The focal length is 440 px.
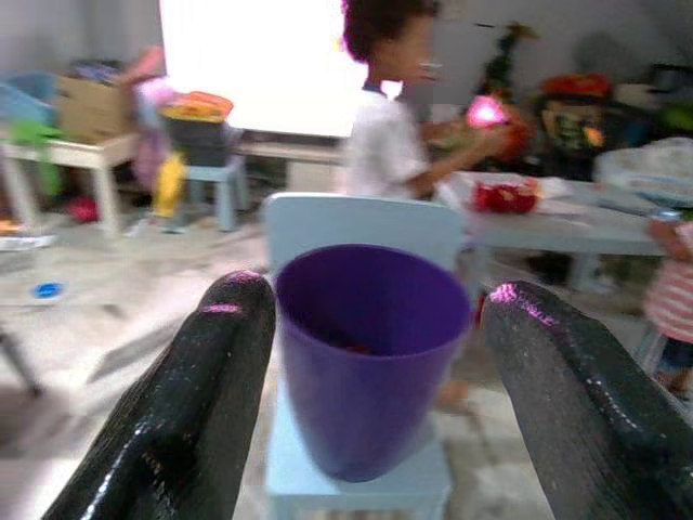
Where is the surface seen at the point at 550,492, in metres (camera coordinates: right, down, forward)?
(0.033, 0.039, 0.073)

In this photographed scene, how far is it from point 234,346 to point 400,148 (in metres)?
0.862

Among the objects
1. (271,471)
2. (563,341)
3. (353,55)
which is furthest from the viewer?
(353,55)

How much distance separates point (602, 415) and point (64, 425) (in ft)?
4.314

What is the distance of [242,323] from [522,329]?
0.170 feet

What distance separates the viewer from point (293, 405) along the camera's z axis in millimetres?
645

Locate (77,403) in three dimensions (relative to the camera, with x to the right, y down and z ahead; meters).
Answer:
(-0.712, 0.384, 1.135)

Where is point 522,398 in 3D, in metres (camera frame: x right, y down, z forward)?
(0.033, 0.027, 0.085)

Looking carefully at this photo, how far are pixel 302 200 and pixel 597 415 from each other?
0.770 metres

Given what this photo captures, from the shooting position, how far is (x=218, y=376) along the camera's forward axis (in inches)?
2.53

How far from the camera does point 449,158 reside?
3.009 feet

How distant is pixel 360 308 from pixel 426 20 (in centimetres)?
56.8

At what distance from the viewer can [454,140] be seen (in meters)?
0.949

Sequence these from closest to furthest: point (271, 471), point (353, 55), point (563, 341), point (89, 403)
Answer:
point (563, 341) → point (271, 471) → point (353, 55) → point (89, 403)

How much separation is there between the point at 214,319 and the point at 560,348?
5.8 cm

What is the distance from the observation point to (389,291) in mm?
799

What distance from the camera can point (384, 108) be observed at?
889mm

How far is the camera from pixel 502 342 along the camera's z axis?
3.62 inches

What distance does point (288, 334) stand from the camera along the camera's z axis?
0.548m

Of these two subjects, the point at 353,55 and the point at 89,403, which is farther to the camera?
the point at 89,403

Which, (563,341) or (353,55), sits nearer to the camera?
(563,341)

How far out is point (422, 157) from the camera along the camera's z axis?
94.0 centimetres
